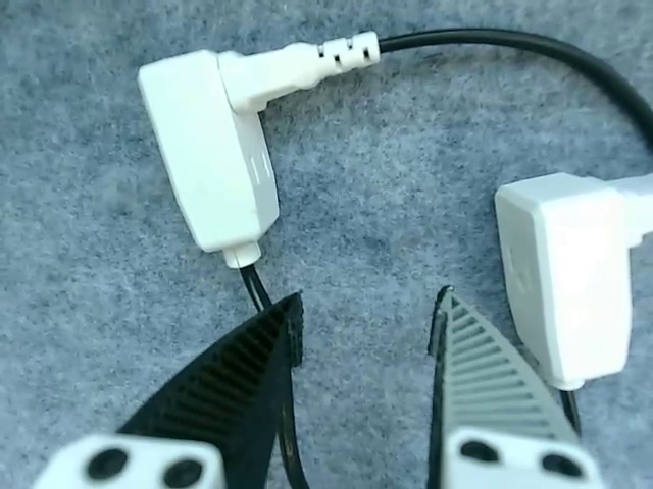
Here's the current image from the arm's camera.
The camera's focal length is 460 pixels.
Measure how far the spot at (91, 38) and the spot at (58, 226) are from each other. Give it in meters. 0.065m
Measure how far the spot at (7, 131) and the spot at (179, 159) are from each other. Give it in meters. 0.081m
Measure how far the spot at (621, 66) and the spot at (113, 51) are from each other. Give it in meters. 0.141m
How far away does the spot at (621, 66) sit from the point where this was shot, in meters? 0.117m
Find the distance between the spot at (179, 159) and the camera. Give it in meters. 0.116m
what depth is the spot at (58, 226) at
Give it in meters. 0.162m
